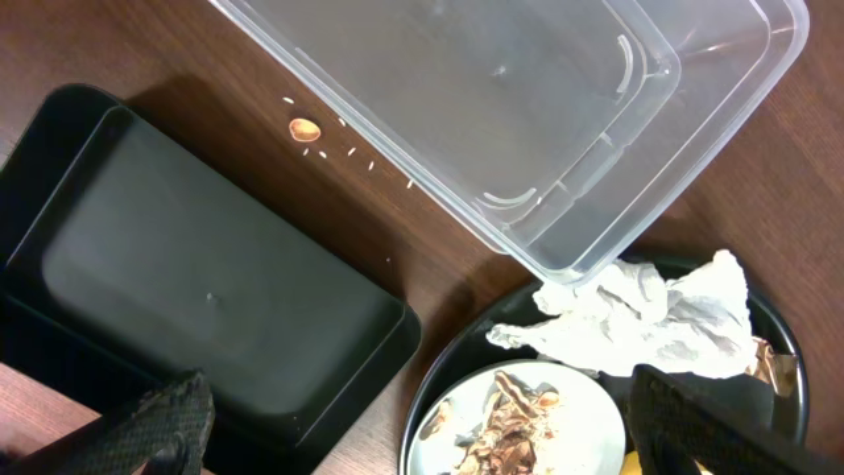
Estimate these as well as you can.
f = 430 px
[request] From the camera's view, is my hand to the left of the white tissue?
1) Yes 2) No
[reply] 1
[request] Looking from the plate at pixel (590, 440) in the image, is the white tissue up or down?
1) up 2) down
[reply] 1
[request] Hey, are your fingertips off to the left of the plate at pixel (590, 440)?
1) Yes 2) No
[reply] 1
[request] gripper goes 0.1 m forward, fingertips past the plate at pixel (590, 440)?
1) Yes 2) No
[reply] 2
